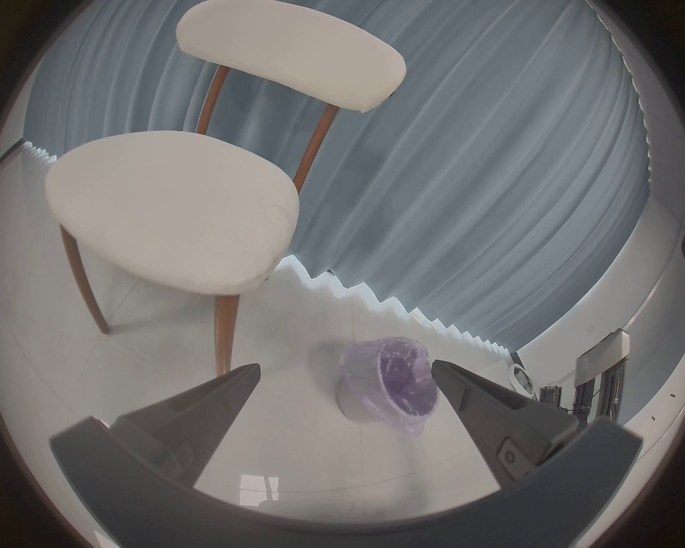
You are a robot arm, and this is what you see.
range to point (380, 264) - 88 centimetres
estimated depth of point (404, 339) - 50 centimetres
point (320, 203)-point (346, 253) closer to camera - point (320, 203)
distance from point (404, 339) to point (299, 370) - 33 centimetres
more remote of point (299, 370) and point (338, 247) - point (338, 247)
